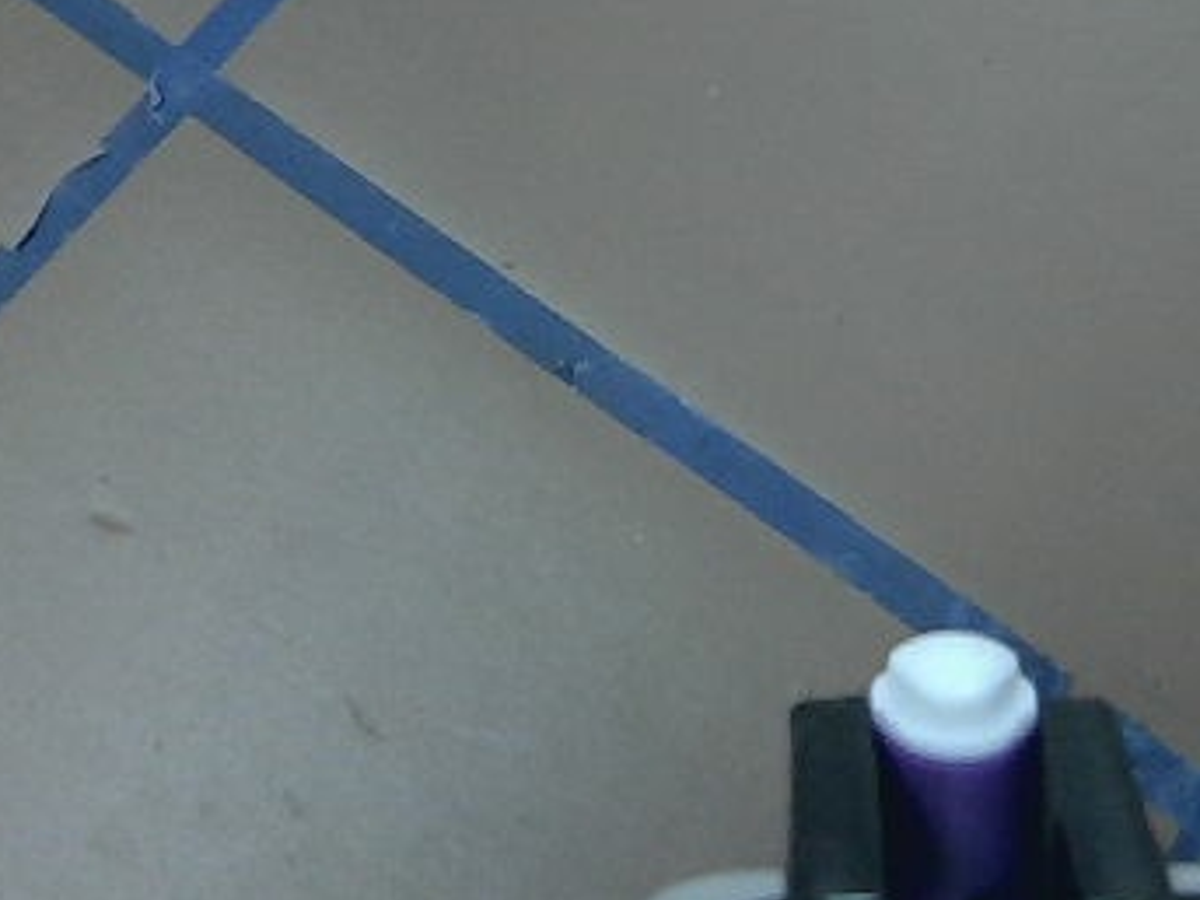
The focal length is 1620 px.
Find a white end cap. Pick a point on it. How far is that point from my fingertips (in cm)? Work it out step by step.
Where the fingertips would meet: pixel (950, 801), depth ≈ 16.0 cm
White end cap: pixel (949, 702), depth ≈ 14.1 cm
Ahead = object depth − fingertip depth = 14.1 − 16.0 = -1.9 cm
Right of the fingertips ≈ -0.1 cm
Down from the fingertips ≈ -1.6 cm
Total distance = √(ahead² + right² + down²) = √((-1.9)² + (-0.1)² + (-1.6)²) = 2.5 cm
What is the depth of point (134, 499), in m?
0.30
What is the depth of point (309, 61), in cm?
33.0
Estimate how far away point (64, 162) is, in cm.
32.2
